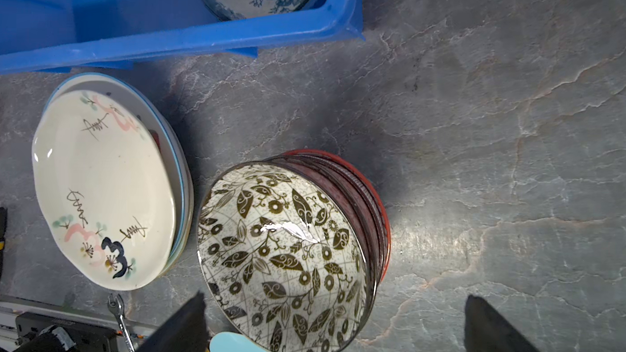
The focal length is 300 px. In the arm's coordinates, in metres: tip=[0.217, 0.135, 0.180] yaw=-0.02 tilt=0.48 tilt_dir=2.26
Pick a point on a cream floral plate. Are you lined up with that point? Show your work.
Cream floral plate: at (278, 248)
Going straight down, the gripper lands at: (396, 184)
Offset right in the picture ≈ -0.080 m
Offset up in the picture ≈ -0.038 m
Picture right, in the arm's axes = (cos(yaw), sin(yaw)) = (cos(-0.02), sin(-0.02)) = (1.000, -0.020)
Picture up, in the arm's axes = (-sin(yaw), cos(yaw)) = (0.020, 1.000)
Move = offset right × picture right + offset up × picture up = -0.080 × (1.000, -0.020) + (-0.038) × (0.020, 1.000) = (-0.081, -0.036) m
Goal = tip + move = (0.217, 0.135) + (-0.081, -0.036) = (0.136, 0.099) m
Length of the move = √((-0.081)² + (-0.036)²) = 0.089 m
Lined up (within 0.02 m)? 0.089 ≥ 0.02, so no
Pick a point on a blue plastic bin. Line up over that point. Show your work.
Blue plastic bin: at (55, 18)
Going straight down, the gripper lands at: (396, 184)
Offset right in the picture ≈ -0.367 m
Offset up in the picture ≈ 0.152 m
Picture right, in the arm's axes = (cos(yaw), sin(yaw)) = (cos(-0.02), sin(-0.02)) = (1.000, -0.020)
Picture up, in the arm's axes = (-sin(yaw), cos(yaw)) = (0.020, 1.000)
Move = offset right × picture right + offset up × picture up = -0.367 × (1.000, -0.020) + 0.152 × (0.020, 1.000) = (-0.364, 0.159) m
Goal = tip + move = (0.217, 0.135) + (-0.364, 0.159) = (-0.147, 0.294) m
Length of the move = √((-0.364)² + 0.159²) = 0.397 m
Lined up before moving (within 0.02 m)? 0.397 ≥ 0.02, so no
